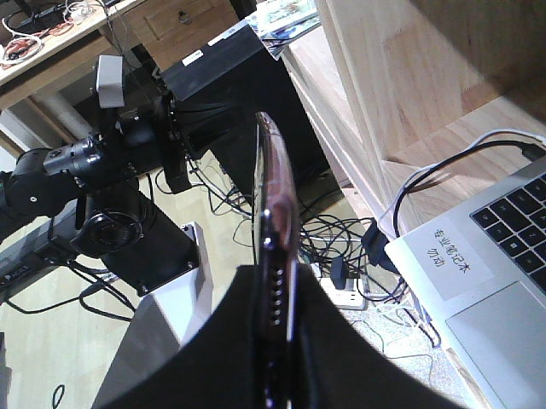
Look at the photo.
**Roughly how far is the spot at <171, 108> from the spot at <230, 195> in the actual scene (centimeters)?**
134.2 centimeters

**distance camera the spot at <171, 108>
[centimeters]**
44.1 centimeters

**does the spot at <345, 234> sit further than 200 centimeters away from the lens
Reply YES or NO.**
NO

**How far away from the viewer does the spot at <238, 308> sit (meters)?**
0.090 meters

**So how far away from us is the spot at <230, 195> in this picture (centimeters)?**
177.8 centimeters

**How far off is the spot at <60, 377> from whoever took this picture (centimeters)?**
152.3 centimeters

